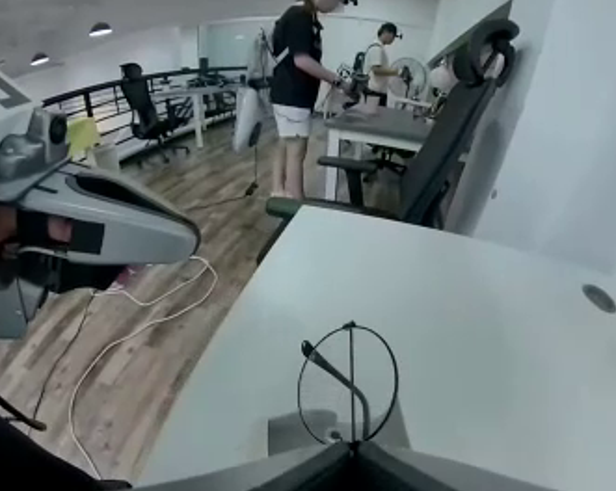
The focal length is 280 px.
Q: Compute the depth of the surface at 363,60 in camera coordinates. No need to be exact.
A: Depth: 347 cm.
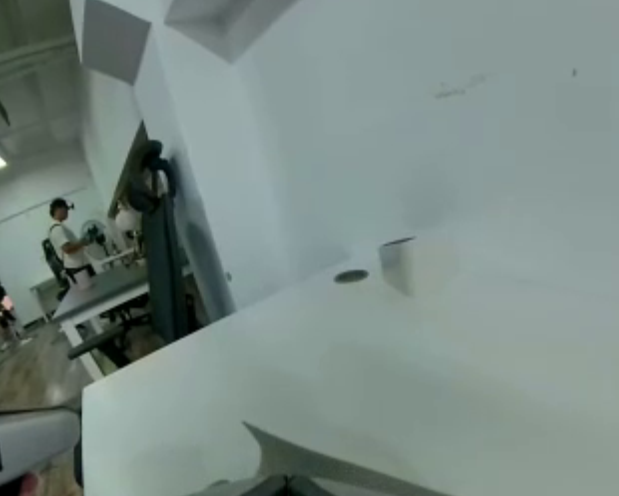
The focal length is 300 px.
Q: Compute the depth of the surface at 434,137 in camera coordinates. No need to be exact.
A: Depth: 47 cm.
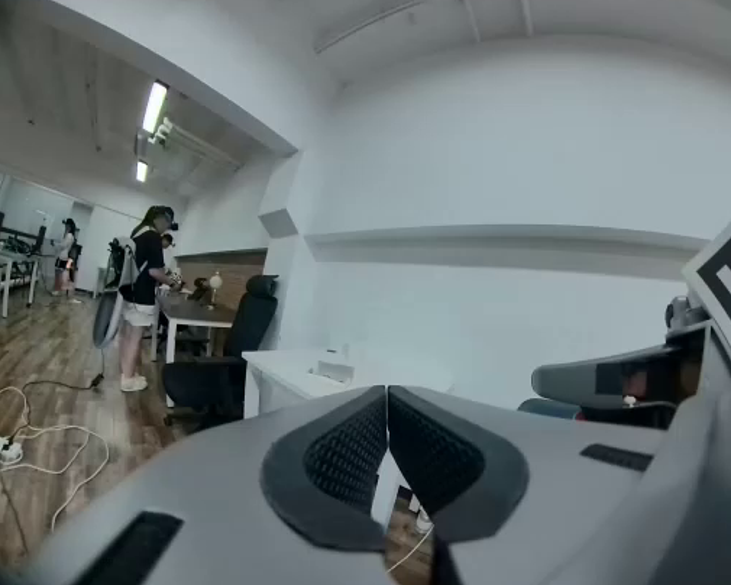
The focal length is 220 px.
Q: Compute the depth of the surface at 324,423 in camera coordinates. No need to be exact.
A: Depth: 7 cm.
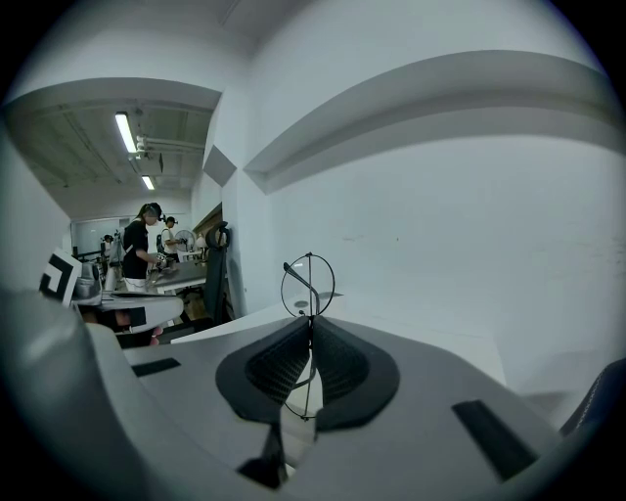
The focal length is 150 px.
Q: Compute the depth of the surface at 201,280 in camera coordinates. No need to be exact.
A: Depth: 111 cm.
